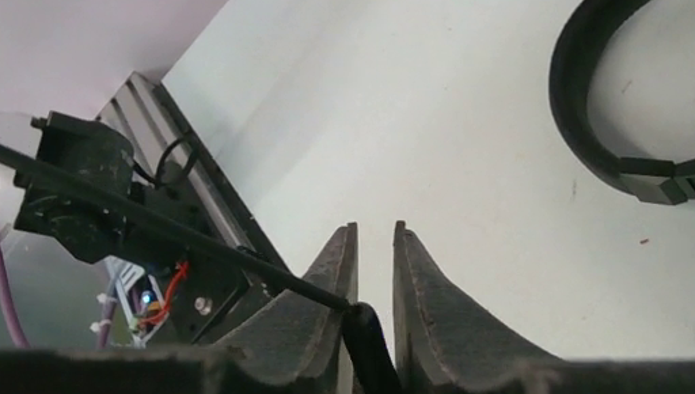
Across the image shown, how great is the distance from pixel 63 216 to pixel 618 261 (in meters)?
0.36

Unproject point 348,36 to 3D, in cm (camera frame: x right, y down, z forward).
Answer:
(0.1, -14.4, 51.9)

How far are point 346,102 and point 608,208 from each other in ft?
0.78

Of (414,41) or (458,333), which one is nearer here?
(458,333)

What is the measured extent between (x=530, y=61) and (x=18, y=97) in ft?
1.95

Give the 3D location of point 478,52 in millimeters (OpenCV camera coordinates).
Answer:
(96, -106, 419)

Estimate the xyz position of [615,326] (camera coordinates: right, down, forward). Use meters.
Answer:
(0.135, 0.065, 0.288)

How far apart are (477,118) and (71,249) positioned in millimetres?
309

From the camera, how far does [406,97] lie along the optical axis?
44.3cm

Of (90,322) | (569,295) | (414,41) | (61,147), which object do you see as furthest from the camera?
(90,322)

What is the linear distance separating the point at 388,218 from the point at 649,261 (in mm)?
171

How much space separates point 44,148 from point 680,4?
425 millimetres

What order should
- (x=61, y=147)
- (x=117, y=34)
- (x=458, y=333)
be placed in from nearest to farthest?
(x=458, y=333) < (x=61, y=147) < (x=117, y=34)

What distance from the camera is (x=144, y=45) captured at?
73.4 cm

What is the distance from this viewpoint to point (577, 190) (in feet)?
1.08

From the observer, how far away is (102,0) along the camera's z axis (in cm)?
68.2

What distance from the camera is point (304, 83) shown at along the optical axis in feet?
1.73

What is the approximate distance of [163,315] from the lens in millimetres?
493

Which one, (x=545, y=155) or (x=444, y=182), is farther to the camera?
(x=444, y=182)

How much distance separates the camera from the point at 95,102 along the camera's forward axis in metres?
0.75

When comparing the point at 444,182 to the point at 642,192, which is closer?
the point at 642,192

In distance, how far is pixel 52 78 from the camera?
704 millimetres

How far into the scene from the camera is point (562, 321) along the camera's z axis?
30.5 centimetres
